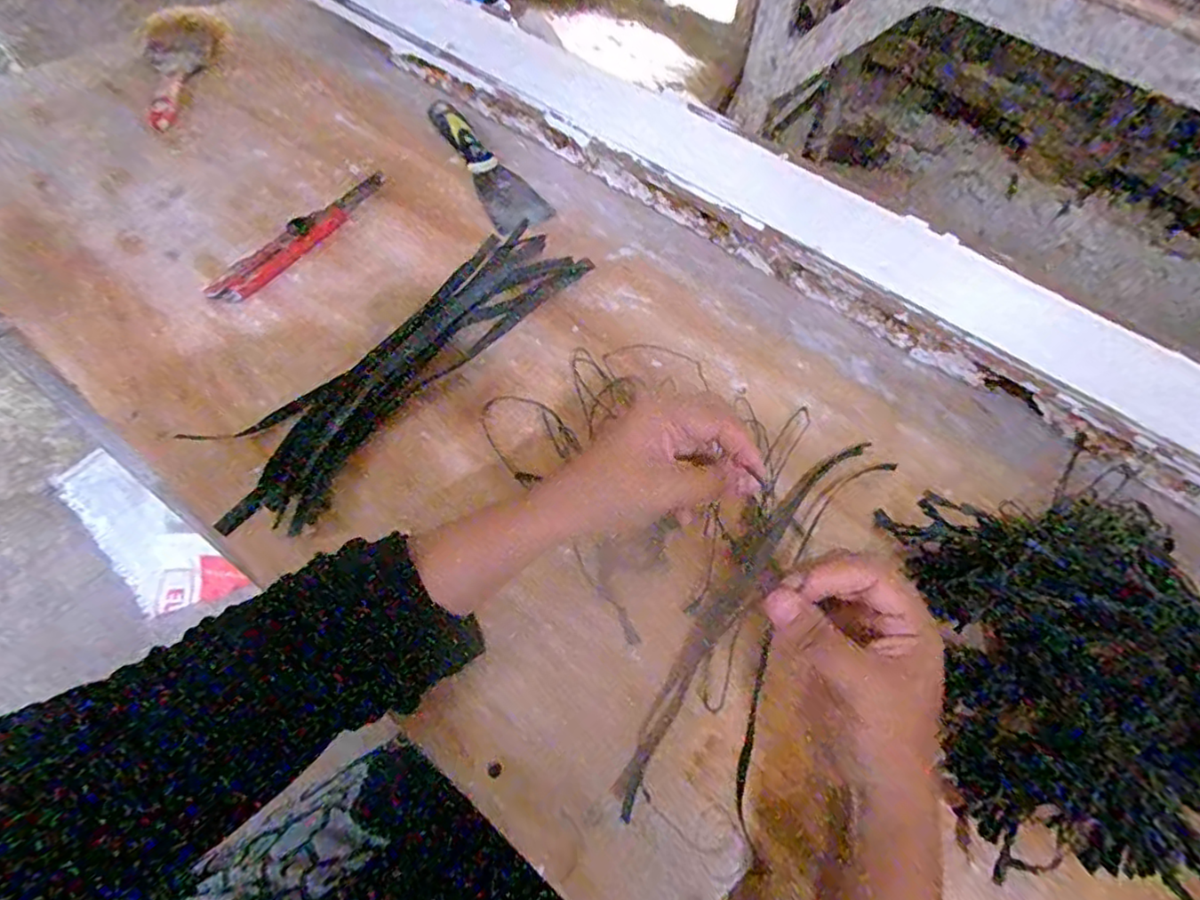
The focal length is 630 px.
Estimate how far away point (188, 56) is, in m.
0.662
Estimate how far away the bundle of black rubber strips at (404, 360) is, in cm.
48.1
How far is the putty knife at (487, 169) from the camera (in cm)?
61.9
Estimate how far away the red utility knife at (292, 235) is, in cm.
55.4
